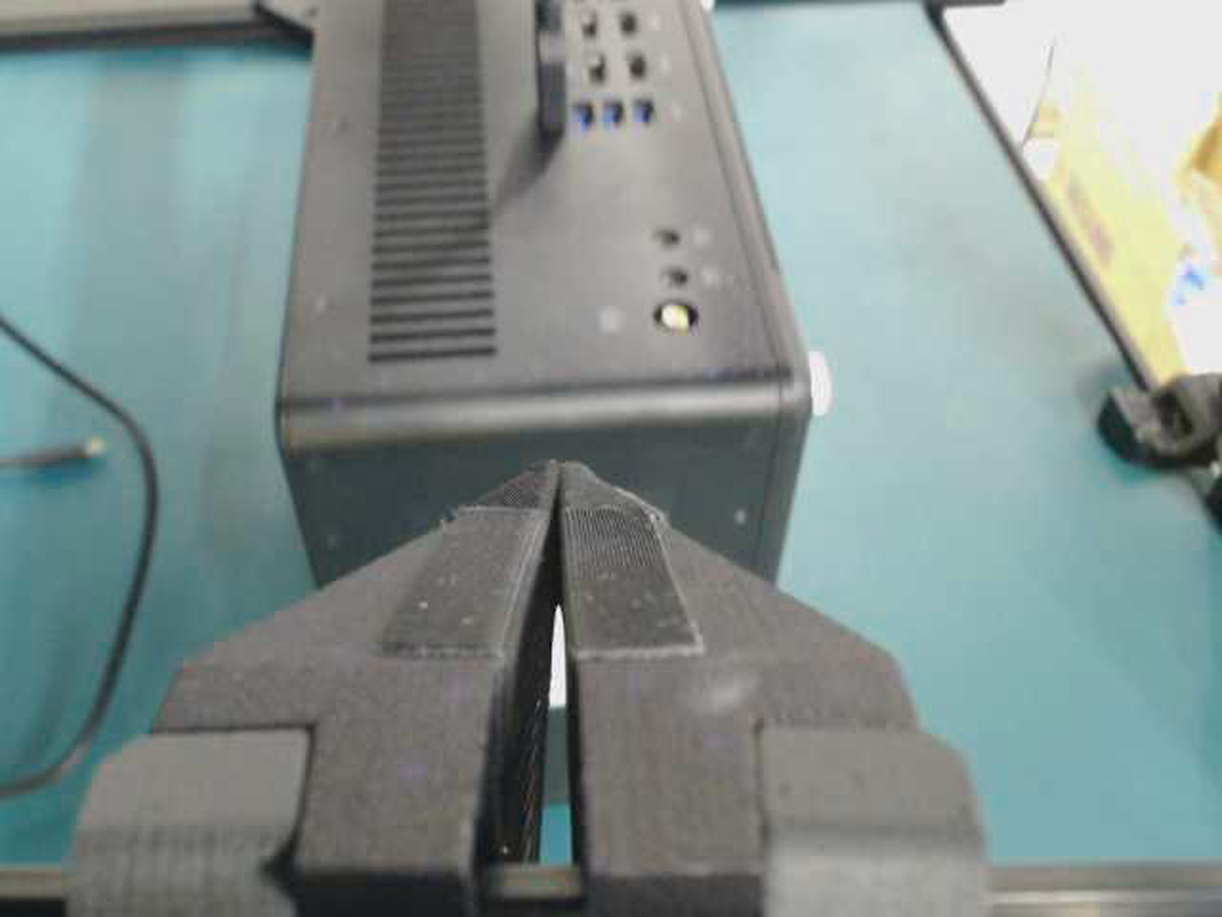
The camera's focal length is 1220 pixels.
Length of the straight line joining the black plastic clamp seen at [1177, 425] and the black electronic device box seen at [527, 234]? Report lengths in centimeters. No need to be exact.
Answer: They're about 35 centimeters apart.
